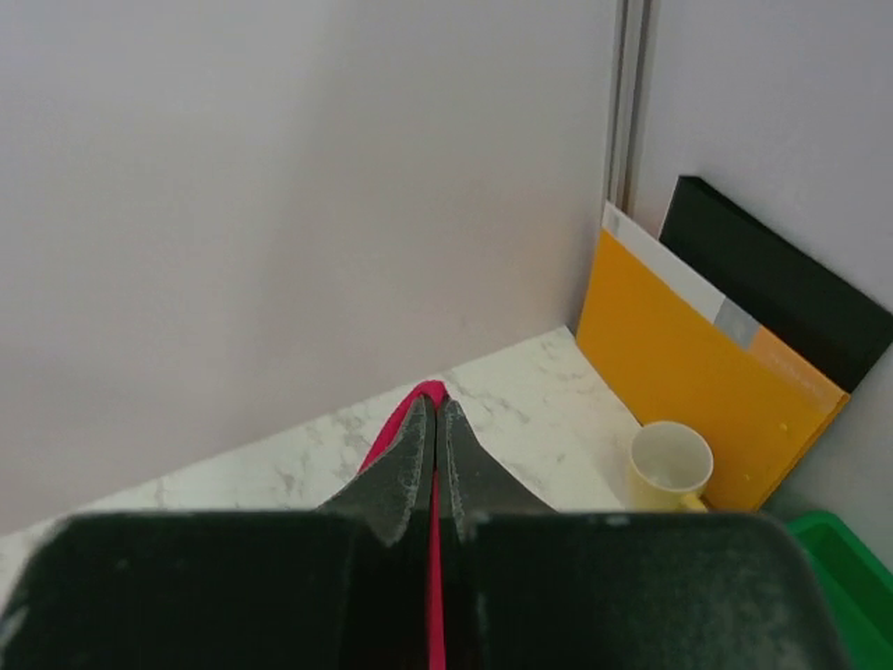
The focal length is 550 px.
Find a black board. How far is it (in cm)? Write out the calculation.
Pixel: (782, 286)
Edges: (673, 197), (877, 359)
Size in the image = √((877 − 673)² + (359 − 197)²) = 260 px
True size ≈ 23.4 cm
Distance = focal length × true size / size in the image = 550 × 23.4 / 260 = 49.5 cm
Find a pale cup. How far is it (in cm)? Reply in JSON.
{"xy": [670, 465], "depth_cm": 58.9}
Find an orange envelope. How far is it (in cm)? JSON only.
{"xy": [698, 378], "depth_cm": 57.6}
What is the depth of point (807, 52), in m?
0.400
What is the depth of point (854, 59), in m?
0.372
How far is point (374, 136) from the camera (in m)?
0.534
